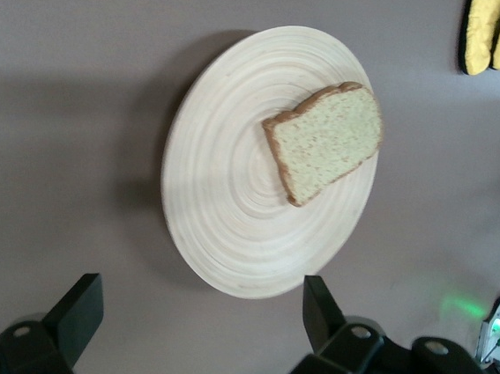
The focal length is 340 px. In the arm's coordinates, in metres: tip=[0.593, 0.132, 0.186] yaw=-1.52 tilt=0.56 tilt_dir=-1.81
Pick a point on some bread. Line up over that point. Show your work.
Bread: pixel (320, 141)
Going straight down, the gripper lands at: (110, 195)
Offset right in the image ≈ 0.239 m
Offset up in the image ≈ 0.030 m
Image right, in the arm's axes = (cos(yaw), sin(yaw)) = (cos(-1.52), sin(-1.52)) = (0.051, -0.999)
Image up, in the arm's axes = (-sin(yaw), cos(yaw)) = (0.999, 0.051)
Move = offset right × image right + offset up × image up = 0.239 × (0.051, -0.999) + 0.030 × (0.999, 0.051) = (0.042, -0.237) m
Target = tip + move = (0.593, 0.132) + (0.042, -0.237) = (0.635, -0.105) m
Distance to move = √(0.042² + (-0.237)²) = 0.241 m
Lined up before the move (within 0.02 m)? 0.241 ≥ 0.02, so no
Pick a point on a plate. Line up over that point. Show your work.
Plate: pixel (253, 245)
Going straight down, the gripper lands at: (110, 195)
Offset right in the image ≈ 0.156 m
Offset up in the image ≈ -0.091 m
Image right, in the arm's axes = (cos(yaw), sin(yaw)) = (cos(-1.52), sin(-1.52)) = (0.051, -0.999)
Image up, in the arm's axes = (-sin(yaw), cos(yaw)) = (0.999, 0.051)
Move = offset right × image right + offset up × image up = 0.156 × (0.051, -0.999) + (-0.091) × (0.999, 0.051) = (-0.083, -0.160) m
Target = tip + move = (0.593, 0.132) + (-0.083, -0.160) = (0.510, -0.028) m
Distance to move = √((-0.083)² + (-0.160)²) = 0.180 m
Lined up before the move (within 0.02 m)? 0.180 ≥ 0.02, so no
